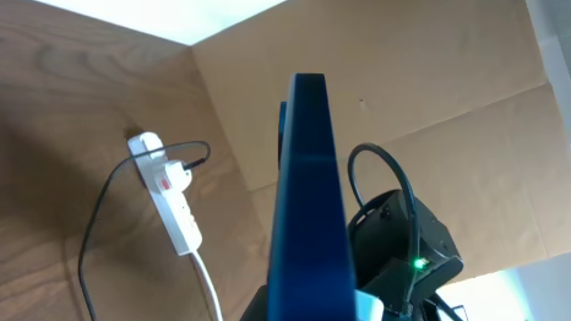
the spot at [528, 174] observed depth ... 90.4 centimeters.
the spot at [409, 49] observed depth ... 90.9 centimeters.
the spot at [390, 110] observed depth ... 94.6 centimeters.
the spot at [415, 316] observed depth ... 27.9 centimeters.
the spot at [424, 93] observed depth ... 92.0 centimeters.
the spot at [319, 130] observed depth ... 9.4 centimeters.
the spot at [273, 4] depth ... 95.9 centimeters.
